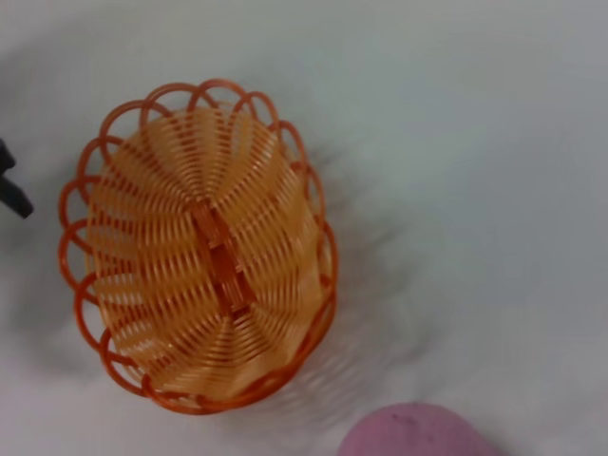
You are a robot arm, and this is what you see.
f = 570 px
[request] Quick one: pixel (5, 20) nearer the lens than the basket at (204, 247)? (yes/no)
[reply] no
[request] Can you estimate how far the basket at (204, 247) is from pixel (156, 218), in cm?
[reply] about 3.0 cm
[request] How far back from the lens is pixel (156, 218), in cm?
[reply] about 29.7 cm
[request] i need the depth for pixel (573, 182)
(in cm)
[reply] about 27.5 cm
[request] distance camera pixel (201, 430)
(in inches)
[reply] about 10.1 in
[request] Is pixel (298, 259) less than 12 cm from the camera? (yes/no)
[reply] no
